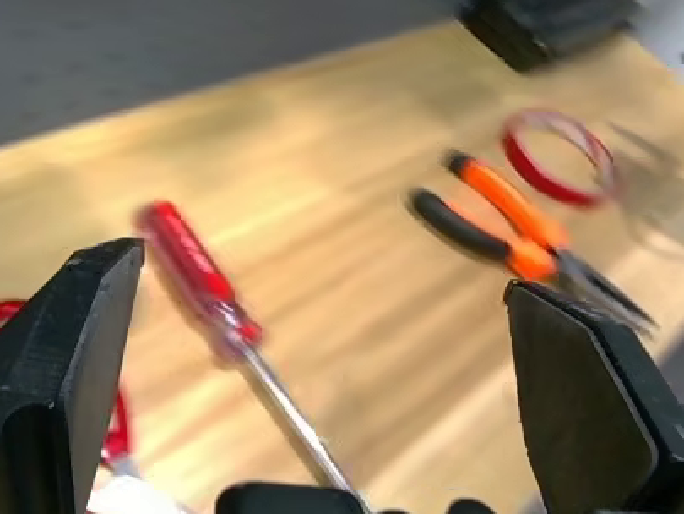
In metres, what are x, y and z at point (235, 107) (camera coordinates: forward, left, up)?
(0.425, 0.070, 0.097)

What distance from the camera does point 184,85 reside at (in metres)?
0.390

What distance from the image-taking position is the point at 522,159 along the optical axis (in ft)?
1.524

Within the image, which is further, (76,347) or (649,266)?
(649,266)

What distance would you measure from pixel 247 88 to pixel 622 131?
303 millimetres

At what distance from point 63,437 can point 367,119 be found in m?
0.401

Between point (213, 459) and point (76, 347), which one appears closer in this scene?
point (76, 347)

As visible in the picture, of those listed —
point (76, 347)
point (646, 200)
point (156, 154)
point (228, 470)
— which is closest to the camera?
point (76, 347)

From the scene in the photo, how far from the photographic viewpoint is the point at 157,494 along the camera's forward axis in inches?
10.41

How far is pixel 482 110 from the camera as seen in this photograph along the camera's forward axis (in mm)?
501

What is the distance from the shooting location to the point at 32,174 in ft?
1.117

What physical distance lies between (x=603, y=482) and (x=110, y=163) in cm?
33.0

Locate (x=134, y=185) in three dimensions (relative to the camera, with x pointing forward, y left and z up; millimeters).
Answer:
(363, 117, 40)

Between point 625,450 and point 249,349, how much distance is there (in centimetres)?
22.8

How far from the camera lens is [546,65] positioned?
0.559 m

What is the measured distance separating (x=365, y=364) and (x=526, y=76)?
32.4 centimetres

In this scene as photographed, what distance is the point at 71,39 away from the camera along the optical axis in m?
0.305

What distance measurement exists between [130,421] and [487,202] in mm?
265

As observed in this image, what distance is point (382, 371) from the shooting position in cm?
33.7

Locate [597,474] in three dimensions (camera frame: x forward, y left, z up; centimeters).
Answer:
(9.4, -3.5, -3.0)

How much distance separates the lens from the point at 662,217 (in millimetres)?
481

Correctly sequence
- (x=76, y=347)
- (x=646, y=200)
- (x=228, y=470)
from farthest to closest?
(x=646, y=200) → (x=228, y=470) → (x=76, y=347)

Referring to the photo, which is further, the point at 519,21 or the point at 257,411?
the point at 519,21
